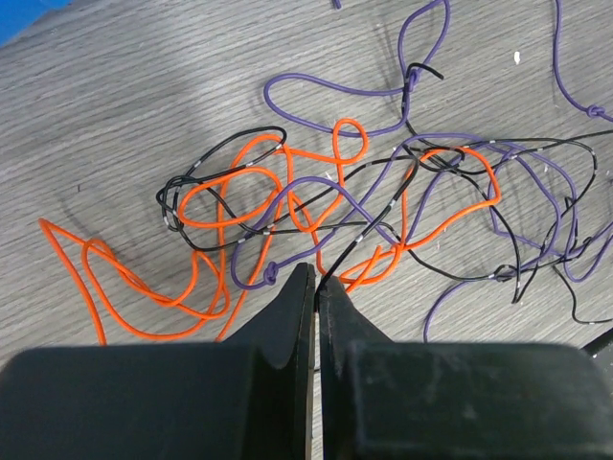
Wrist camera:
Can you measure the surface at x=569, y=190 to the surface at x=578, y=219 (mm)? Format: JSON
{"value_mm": 21}
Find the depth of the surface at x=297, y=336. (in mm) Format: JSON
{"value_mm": 85}
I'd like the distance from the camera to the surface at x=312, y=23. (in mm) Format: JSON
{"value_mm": 167}
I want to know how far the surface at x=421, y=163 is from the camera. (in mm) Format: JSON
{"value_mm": 195}
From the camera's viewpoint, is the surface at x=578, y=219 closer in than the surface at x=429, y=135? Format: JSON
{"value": false}
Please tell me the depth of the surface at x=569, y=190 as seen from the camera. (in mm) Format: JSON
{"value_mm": 229}
